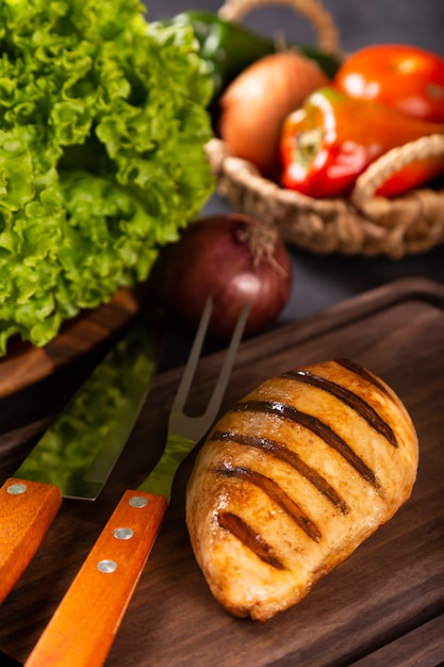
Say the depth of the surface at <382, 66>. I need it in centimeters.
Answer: I'd estimate 96.3 cm.
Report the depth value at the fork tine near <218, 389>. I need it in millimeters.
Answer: Close to 739 mm.
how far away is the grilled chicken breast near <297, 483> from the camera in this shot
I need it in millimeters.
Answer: The camera is 639 mm from the grilled chicken breast near <297, 483>.
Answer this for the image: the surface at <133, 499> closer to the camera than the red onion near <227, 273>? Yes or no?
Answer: yes
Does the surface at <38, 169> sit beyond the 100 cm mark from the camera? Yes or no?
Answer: no
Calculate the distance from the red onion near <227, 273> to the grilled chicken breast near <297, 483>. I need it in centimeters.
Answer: My estimate is 21.0 cm.
